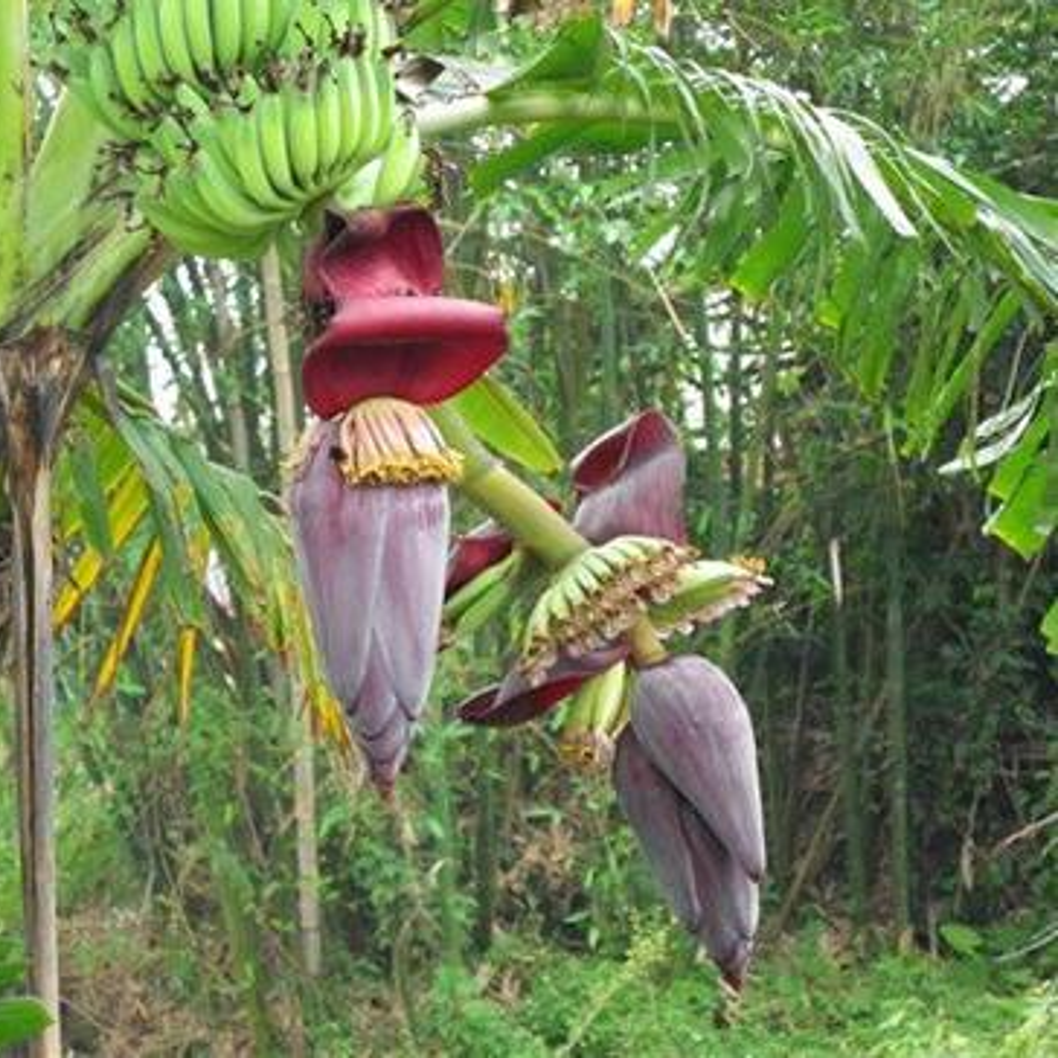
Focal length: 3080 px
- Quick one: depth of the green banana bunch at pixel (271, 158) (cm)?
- I'd estimate 218.4 centimeters.
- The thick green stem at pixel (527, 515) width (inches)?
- It's about 1.4 inches across.
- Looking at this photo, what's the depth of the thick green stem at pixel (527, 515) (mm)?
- Around 2419 millimeters.
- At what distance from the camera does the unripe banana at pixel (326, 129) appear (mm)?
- 2169 millimeters from the camera.
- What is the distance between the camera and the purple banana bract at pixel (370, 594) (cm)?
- The purple banana bract at pixel (370, 594) sits about 213.2 centimeters away.
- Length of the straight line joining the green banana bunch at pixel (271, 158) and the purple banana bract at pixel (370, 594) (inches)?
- Just about 12.6 inches.
